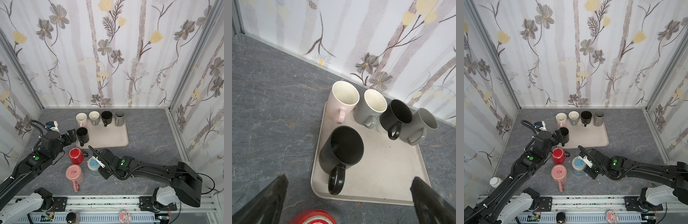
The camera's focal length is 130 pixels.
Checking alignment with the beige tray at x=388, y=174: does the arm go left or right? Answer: right
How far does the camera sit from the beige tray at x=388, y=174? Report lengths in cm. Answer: 36.7cm
